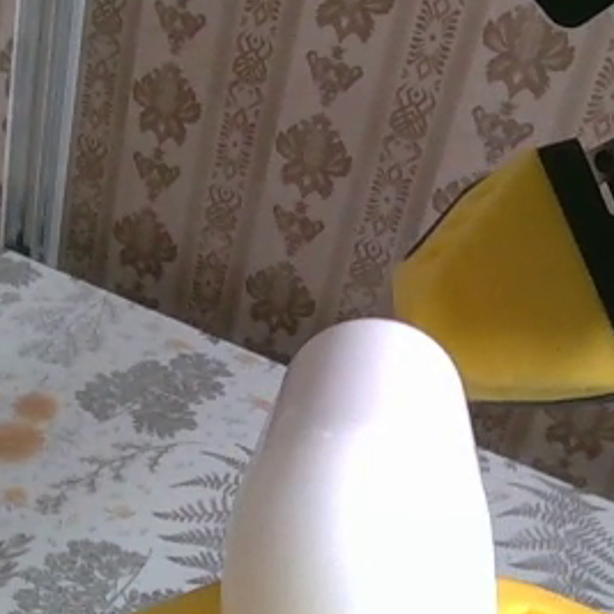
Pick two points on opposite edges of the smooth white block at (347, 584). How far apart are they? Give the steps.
Actual size ≈ 2.1 cm
Endpoints: (221, 584), (495, 584)
Apparent size = 495 - 221 = 274 px
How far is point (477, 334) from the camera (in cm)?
17.4
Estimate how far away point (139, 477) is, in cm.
58.7
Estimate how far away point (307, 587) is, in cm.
6.1
